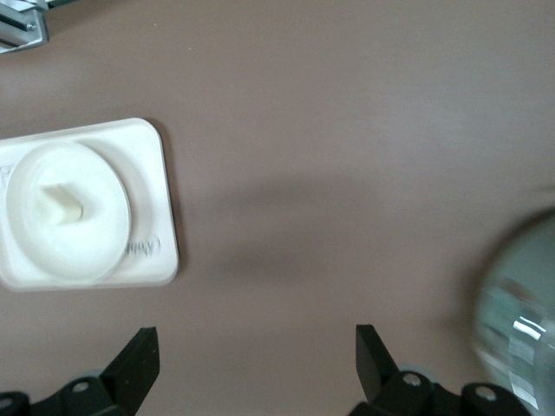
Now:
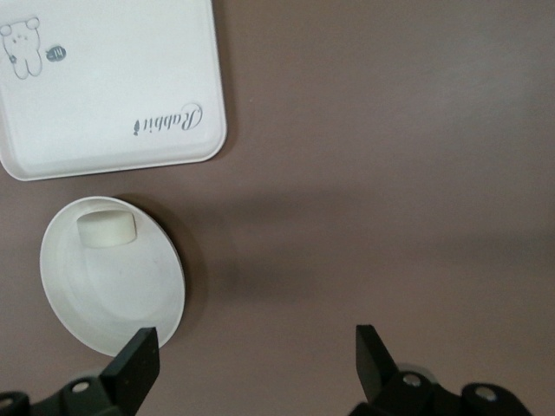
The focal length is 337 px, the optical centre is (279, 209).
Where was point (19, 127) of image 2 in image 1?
[18, 246]
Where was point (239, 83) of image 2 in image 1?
[187, 226]
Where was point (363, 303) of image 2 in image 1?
[283, 387]
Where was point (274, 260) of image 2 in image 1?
[217, 353]
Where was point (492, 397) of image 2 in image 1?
on the gripper
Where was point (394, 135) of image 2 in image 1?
[298, 269]
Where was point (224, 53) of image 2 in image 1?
[175, 203]
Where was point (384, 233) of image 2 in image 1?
[295, 337]
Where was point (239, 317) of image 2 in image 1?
[193, 395]
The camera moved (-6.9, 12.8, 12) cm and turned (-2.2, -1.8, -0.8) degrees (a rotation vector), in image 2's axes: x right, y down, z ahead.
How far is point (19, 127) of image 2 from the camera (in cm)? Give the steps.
Same point in image 1: (18, 246)
Lens distortion: small
Without the rotation = (18, 246) rotated by (2.2, 1.8, 0.8) degrees = (35, 229)
Shift in y = 229 − 127 = 102 px
Pixels from centre = 229 − 209 = 20 px
Depth = (focal length × move down − pixels from centre × move ahead) ÷ shift = (337 × 12.8 − 20 × 12) ÷ 102 = (4313.6 − 240) ÷ 102 = 4073.6 ÷ 102 = 39.9 cm
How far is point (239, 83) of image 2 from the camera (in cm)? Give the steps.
Same point in image 1: (187, 226)
Lens distortion: small
Without the rotation = (187, 226) rotated by (2.2, 1.8, 0.8) degrees = (198, 212)
Shift in y = 212 − 83 = 129 px
Pixels from centre = 212 − 209 = 3 px
Depth = (focal length × move down − pixels from centre × move ahead) ÷ shift = (337 × 12.8 − 3 × 12) ÷ 129 = (4313.6 − 36) ÷ 129 = 4277.6 ÷ 129 = 33.2 cm
